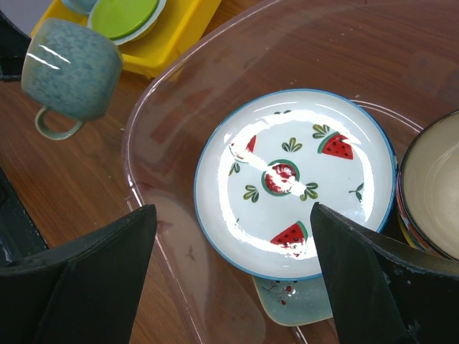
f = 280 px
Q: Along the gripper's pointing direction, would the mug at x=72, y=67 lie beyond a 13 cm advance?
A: Yes
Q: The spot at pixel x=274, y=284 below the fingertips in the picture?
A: Yes
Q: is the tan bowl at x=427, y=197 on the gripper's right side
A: Yes
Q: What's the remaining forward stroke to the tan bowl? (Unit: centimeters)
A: Around 4.9 cm
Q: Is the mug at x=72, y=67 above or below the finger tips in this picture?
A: Above
